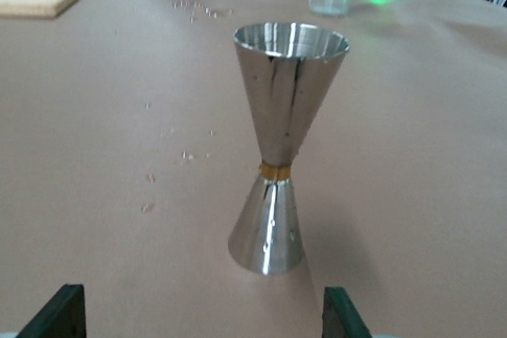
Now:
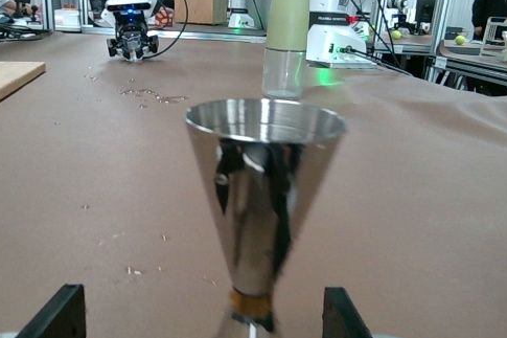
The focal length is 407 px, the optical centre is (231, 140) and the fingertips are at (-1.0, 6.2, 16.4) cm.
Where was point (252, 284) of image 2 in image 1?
[275, 157]
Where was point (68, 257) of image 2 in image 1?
[135, 143]
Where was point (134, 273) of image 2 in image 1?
[188, 157]
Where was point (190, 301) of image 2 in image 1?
[231, 179]
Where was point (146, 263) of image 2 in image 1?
[197, 150]
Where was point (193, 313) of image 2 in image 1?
[233, 187]
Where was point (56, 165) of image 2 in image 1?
[121, 70]
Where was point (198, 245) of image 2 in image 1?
[239, 139]
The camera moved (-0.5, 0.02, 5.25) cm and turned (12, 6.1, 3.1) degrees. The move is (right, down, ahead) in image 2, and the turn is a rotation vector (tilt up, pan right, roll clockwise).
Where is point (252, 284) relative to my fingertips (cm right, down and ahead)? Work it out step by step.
Same point in image 1: (275, 157)
Lens distortion: small
With the camera's turn undone = (275, 157) rotated by (-12, -6.1, -3.1) degrees = (235, 243)
Shift in y = 243 - 284 = -41 px
Pixels from centre = 243 - 140 = 103 px
Depth = (focal length · move down - pixels from centre · move ahead) / shift = (407 · 0.02 - 103 · 5.25) / (-41) = (8.14 - 540.75) / (-41) = -532.61 / (-41) = 13.0 cm
Right of the camera = (x - centre x) · depth / focal length = (252 - 231) · 13.0 / 407 = 0.7 cm
Down from the camera = (y - centre y) · depth / focal length = (284 - 140) · 13.0 / 407 = 4.6 cm
Offset = (right, down, depth) - fingertips = (0.7, 4.6, 13.0) - (-1.0, 6.2, 16.4) = (1.7, -1.6, -3.4) cm
Between the fingers? no
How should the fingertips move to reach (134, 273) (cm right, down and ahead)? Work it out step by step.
Same point in image 1: (188, 157)
Lens distortion: small
With the camera's turn undone = (188, 157) rotated by (-12, -6.1, -3.1) degrees = (145, 249)
Shift in y = 249 - 273 = -24 px
Pixels from centre = 249 - 140 = 109 px
Depth = (focal length · move down - pixels from centre · move ahead) / shift = (407 · 0.02 - 109 · 5.25) / (-24) = (8.14 - 572.25) / (-24) = -564.11 / (-24) = 23.5 cm
Right of the camera = (x - centre x) · depth / focal length = (134 - 231) · 23.5 / 407 = -5.6 cm
Down from the camera = (y - centre y) · depth / focal length = (273 - 140) · 23.5 / 407 = 7.7 cm
Offset = (right, down, depth) - fingertips = (-5.6, 7.7, 23.5) - (-1.0, 6.2, 16.4) = (-4.6, 1.5, 7.1) cm
Between the fingers? no
